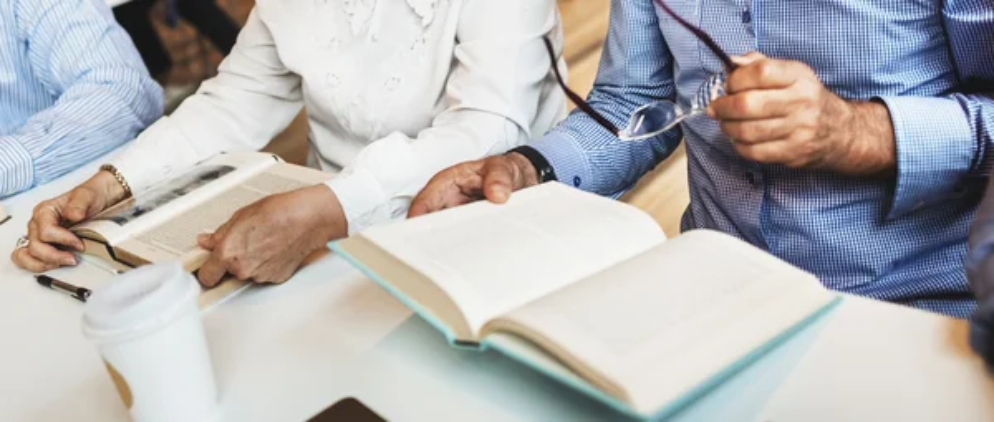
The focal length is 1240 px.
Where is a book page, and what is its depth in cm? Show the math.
Pixel: (670, 316)
Edges: (487, 330), (832, 293)
Apparent size = √((832 − 487)² + (330 − 293)²) = 347 px
Real size ≈ 22.6 cm
Depth = focal length × real size ÷ apparent size = 1240 × 22.6 ÷ 347 = 80.8 cm
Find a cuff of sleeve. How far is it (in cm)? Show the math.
Pixel: (928, 151)
Edges: (921, 207), (933, 98)
Apparent size = √((933 − 921)² + (207 − 98)²) = 110 px
Real size ≈ 8.9 cm
Depth = focal length × real size ÷ apparent size = 1240 × 8.9 ÷ 110 = 100.3 cm
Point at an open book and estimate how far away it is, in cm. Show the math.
Pixel: (189, 212)
Edges: (86, 252), (325, 172)
Apparent size = √((325 − 86)² + (252 − 172)²) = 252 px
Real size ≈ 23.5 cm
Depth = focal length × real size ÷ apparent size = 1240 × 23.5 ÷ 252 = 115.6 cm
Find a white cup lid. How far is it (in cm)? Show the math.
Pixel: (139, 302)
Edges: (83, 326), (196, 280)
Apparent size = √((196 − 83)² + (326 − 280)²) = 122 px
Real size ≈ 8.0 cm
Depth = focal length × real size ÷ apparent size = 1240 × 8.0 ÷ 122 = 81.3 cm
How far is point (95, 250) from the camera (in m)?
1.126
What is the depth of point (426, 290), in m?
0.869
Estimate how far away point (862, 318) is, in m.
0.890
